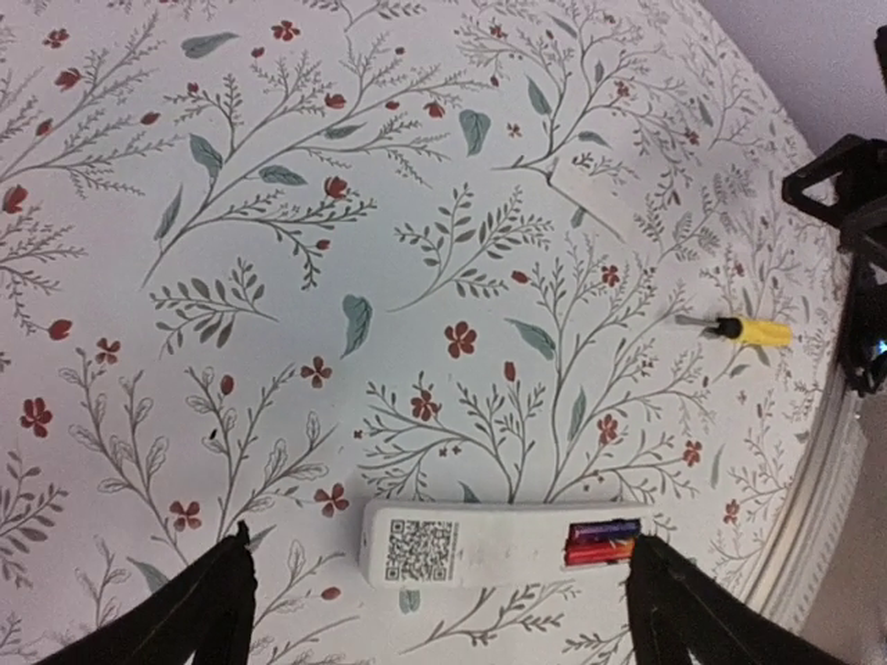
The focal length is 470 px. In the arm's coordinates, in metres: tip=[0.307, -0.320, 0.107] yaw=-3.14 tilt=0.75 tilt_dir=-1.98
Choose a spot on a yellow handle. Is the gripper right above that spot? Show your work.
Yellow handle: at (762, 333)
Going straight down, the gripper lands at: (360, 506)
Gap right in the picture ≈ 0.279 m
Gap up in the picture ≈ 0.090 m
Picture right, in the arm's axes = (cos(yaw), sin(yaw)) = (cos(-3.14), sin(-3.14)) = (-1.000, -0.002)
Picture up, in the arm's axes = (-sin(yaw), cos(yaw)) = (0.002, -1.000)
Move = gap right × picture right + gap up × picture up = 0.279 × (-1.000, -0.002) + 0.090 × (0.002, -1.000) = (-0.279, -0.091) m
New position = tip + move = (0.307, -0.320) + (-0.279, -0.091) = (0.028, -0.411) m
Length of the move = √((-0.279)² + (-0.091)²) = 0.293 m
Lined up (within 0.02 m)? 0.293 ≥ 0.02, so no
